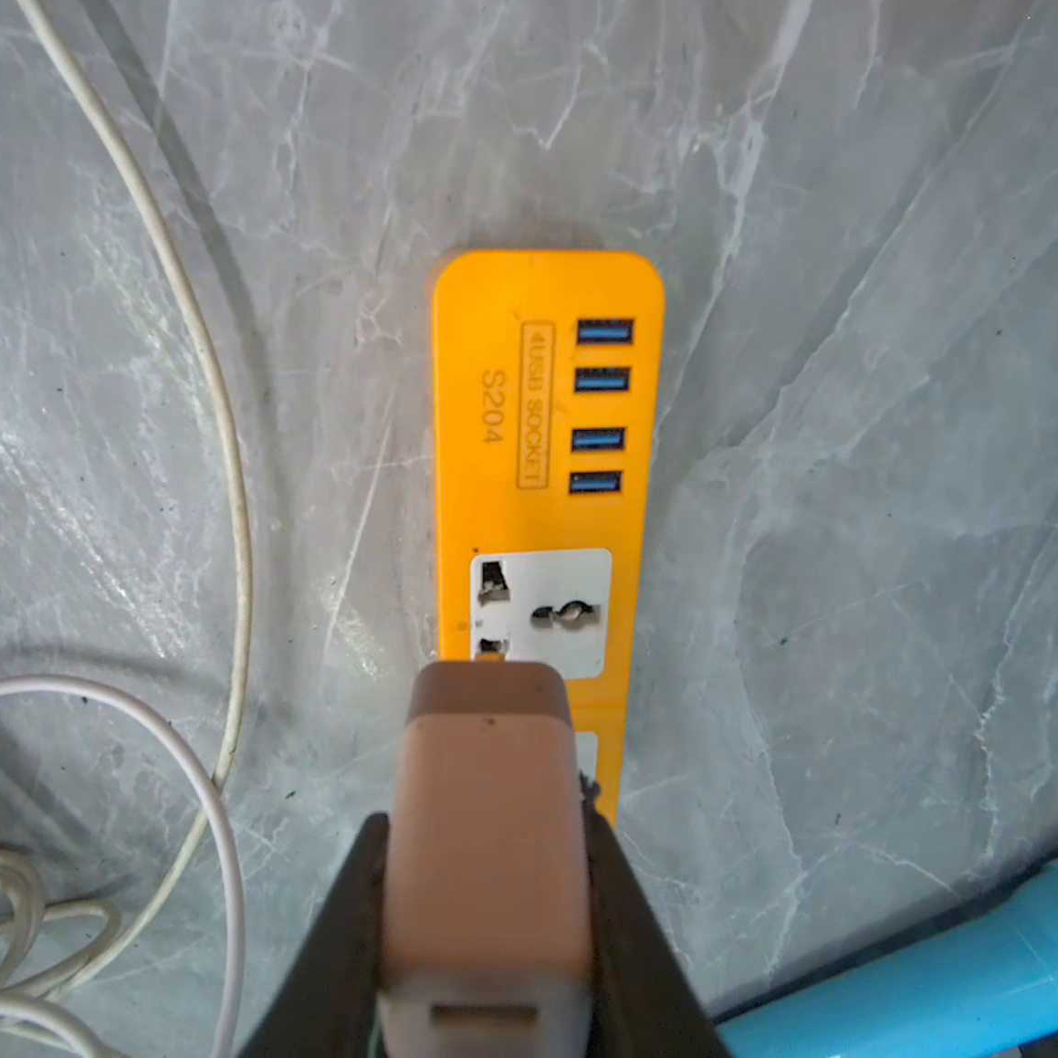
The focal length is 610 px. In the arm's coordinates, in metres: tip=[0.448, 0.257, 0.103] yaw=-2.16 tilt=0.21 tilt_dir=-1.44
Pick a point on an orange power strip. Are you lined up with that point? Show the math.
Orange power strip: at (511, 389)
Where the gripper would land: (491, 847)
Error right in the image ≈ 0.013 m
Error up in the image ≈ 0.057 m
Image right, in the arm's axes = (cos(yaw), sin(yaw)) = (cos(-2.16), sin(-2.16)) = (-0.556, -0.831)
Image up, in the arm's axes = (-sin(yaw), cos(yaw)) = (0.831, -0.556)
Move = error right * image right + error up * image up = 0.013 * (-0.556, -0.831) + 0.057 * (0.831, -0.556) = (0.040, -0.042) m
Target = tip + move = (0.448, 0.257) + (0.040, -0.042) = (0.488, 0.215) m
Distance to move = sqrt(0.040^2 + (-0.042)^2) = 0.058 m
Lined up (within 0.02 m)? 0.058 >= 0.02, so no
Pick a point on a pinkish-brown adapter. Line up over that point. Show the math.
Pinkish-brown adapter: at (484, 796)
Where the gripper would land: (491, 847)
Error right in the image ≈ -0.002 m
Error up in the image ≈ 0.014 m
Image right, in the arm's axes = (cos(yaw), sin(yaw)) = (cos(-2.16), sin(-2.16)) = (-0.556, -0.831)
Image up, in the arm's axes = (-sin(yaw), cos(yaw)) = (0.831, -0.556)
Move = error right * image right + error up * image up = -0.002 * (-0.556, -0.831) + 0.014 * (0.831, -0.556) = (0.013, -0.006) m
Target = tip + move = (0.448, 0.257) + (0.013, -0.006) = (0.461, 0.251) m
Distance to move = sqrt(0.013^2 + (-0.006)^2) = 0.014 m
Lined up before moving (within 0.02 m)? 0.014 < 0.02, so yes
